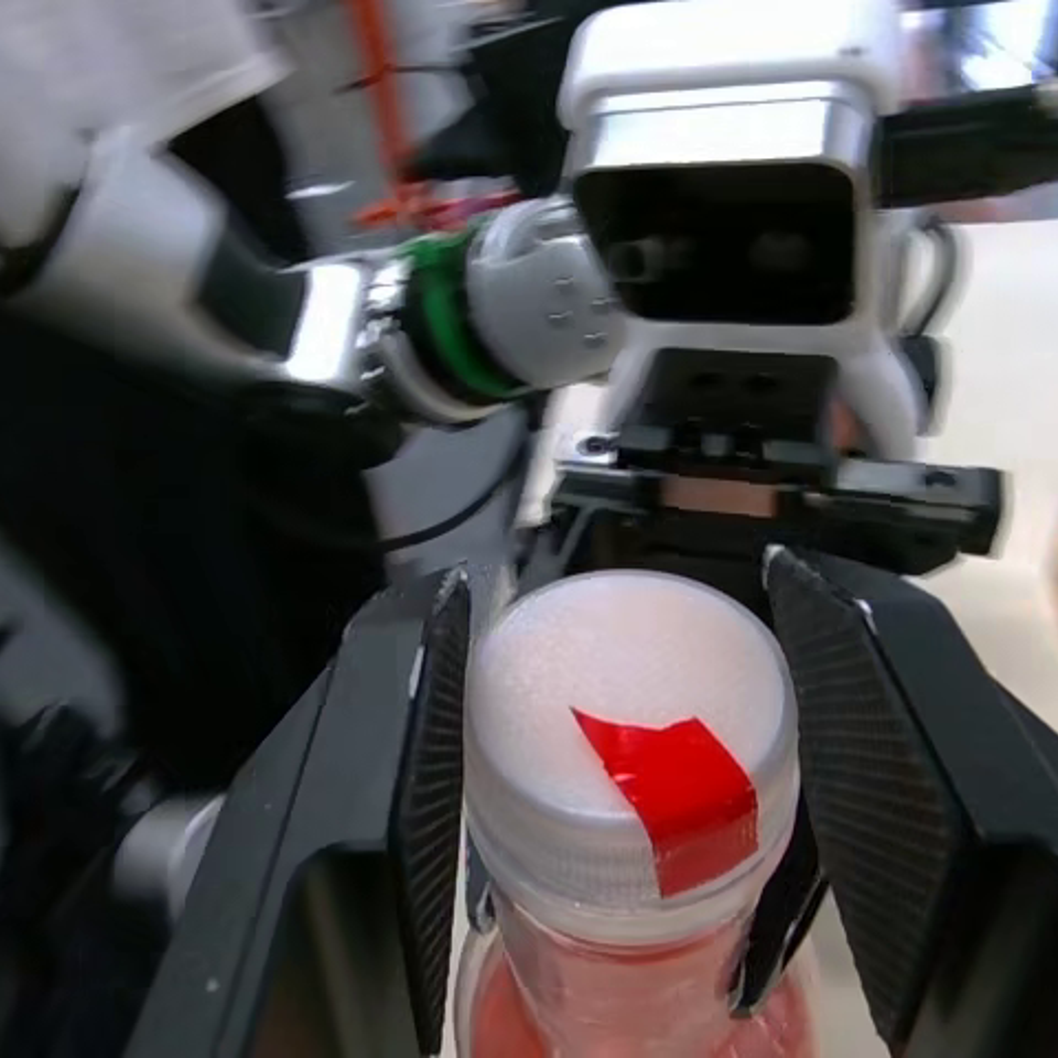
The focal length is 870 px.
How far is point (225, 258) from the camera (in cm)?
28.6
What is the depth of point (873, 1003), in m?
0.072
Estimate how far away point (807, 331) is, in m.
0.148
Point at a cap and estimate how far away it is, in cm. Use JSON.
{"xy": [631, 750], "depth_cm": 8.5}
